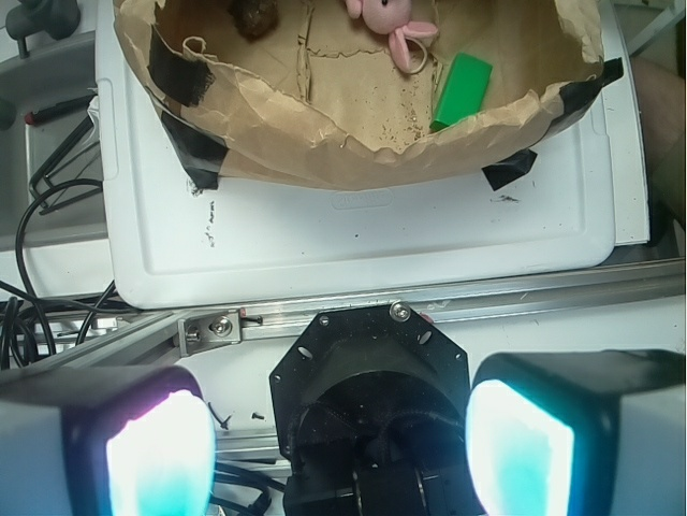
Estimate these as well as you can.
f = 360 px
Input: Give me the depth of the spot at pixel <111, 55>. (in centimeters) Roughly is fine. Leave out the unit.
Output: 26
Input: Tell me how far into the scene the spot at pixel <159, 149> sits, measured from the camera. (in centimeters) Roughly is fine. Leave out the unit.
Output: 27
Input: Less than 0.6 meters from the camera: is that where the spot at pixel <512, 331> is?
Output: yep
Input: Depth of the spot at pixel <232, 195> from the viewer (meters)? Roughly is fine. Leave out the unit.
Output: 0.27
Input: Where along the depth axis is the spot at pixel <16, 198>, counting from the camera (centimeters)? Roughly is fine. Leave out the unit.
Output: 31
